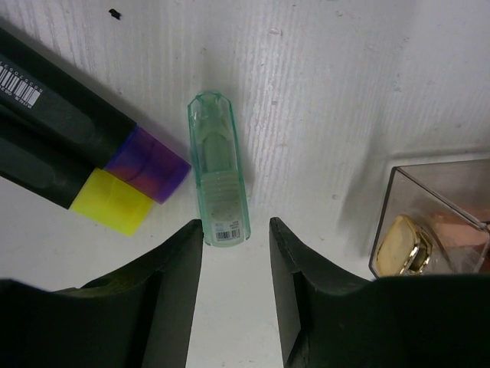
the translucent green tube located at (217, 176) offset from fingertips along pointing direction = 2.0 centimeters
